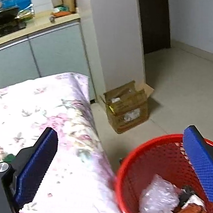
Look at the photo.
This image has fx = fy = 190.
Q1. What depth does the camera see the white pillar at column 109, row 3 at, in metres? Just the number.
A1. 0.968

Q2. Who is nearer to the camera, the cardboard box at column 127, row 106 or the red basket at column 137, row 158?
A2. red basket

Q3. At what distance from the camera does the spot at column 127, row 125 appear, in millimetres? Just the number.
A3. 1286

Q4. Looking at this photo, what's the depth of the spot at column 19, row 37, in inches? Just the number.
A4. 43.3

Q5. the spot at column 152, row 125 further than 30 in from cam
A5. Yes.

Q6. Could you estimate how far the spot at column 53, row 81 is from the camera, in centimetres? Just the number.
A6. 57.9

